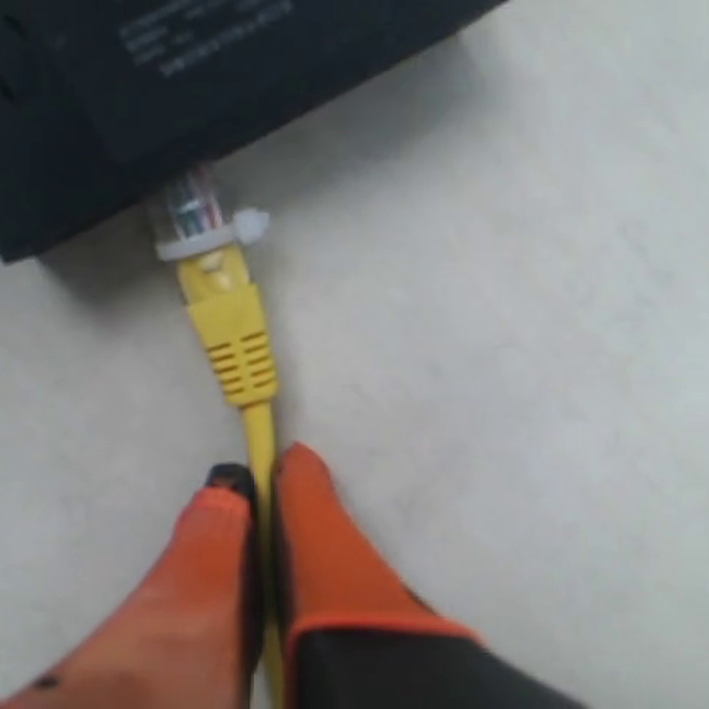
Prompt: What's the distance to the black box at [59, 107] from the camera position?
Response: 92 mm.

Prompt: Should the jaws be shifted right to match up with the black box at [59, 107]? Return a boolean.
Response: False

